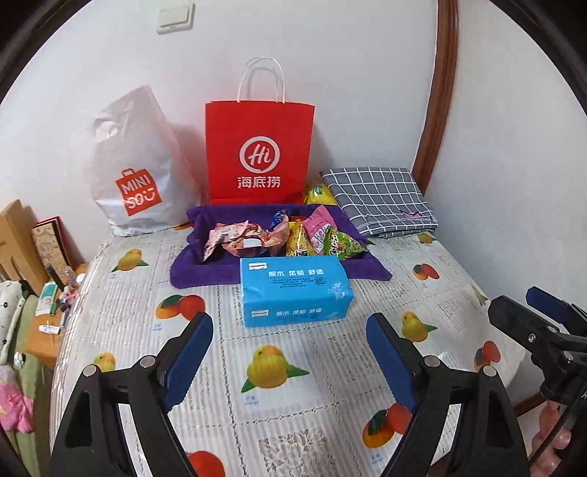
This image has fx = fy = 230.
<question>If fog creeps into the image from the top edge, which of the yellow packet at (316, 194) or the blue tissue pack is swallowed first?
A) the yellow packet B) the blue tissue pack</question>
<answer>A)</answer>
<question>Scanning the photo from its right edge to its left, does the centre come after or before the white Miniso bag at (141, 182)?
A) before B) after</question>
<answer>A)</answer>
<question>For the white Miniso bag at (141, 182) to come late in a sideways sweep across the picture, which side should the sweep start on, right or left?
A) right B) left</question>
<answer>A)</answer>
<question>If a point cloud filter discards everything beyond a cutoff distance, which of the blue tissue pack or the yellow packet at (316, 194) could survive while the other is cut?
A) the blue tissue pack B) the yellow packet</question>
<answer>A)</answer>
